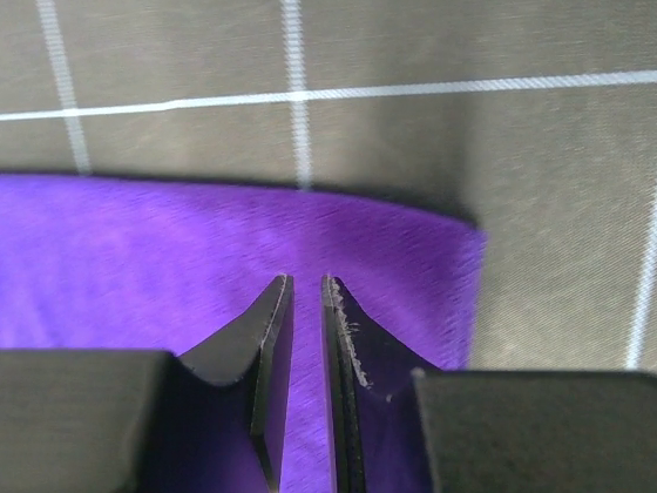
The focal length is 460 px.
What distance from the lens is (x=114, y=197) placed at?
0.636ft

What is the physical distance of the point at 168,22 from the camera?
0.159m

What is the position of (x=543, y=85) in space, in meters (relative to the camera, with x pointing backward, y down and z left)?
(-0.124, -0.043, -0.058)

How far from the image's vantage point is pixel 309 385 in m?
0.188

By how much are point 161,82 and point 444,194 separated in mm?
111

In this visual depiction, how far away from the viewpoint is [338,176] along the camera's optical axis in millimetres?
155

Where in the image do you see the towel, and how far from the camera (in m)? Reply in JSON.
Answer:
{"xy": [148, 247], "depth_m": 0.197}

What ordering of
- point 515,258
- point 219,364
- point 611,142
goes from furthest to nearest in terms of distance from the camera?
point 515,258 → point 611,142 → point 219,364

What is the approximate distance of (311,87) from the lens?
0.484 feet

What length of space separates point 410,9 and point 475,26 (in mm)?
19

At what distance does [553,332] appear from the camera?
14.6cm

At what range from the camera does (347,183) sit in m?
0.155

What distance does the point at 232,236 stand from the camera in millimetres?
177

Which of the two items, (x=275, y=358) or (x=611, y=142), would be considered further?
(x=611, y=142)

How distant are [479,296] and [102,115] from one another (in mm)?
162

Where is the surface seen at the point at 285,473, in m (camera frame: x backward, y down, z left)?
(-0.210, 0.103, 0.020)

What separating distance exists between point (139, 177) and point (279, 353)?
12.1cm
